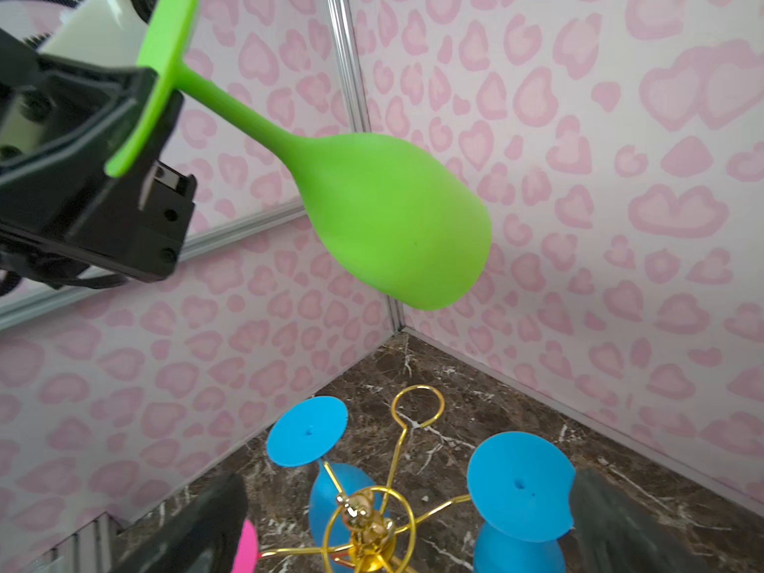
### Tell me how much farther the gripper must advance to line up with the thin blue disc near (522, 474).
About 100 millimetres along the axis.

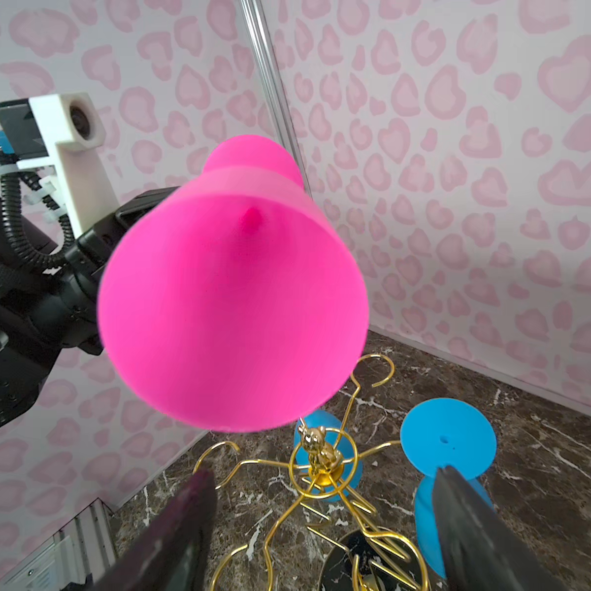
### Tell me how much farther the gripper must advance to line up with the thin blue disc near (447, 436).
About 141 millimetres along the axis.

